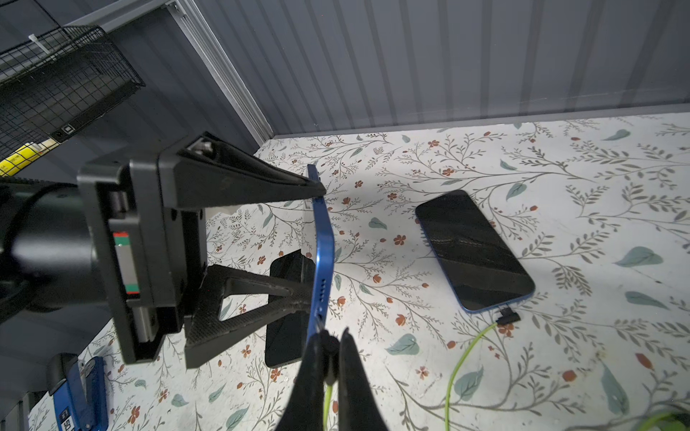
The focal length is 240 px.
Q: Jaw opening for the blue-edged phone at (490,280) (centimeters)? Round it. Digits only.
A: 7
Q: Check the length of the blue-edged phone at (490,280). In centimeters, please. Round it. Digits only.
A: 15
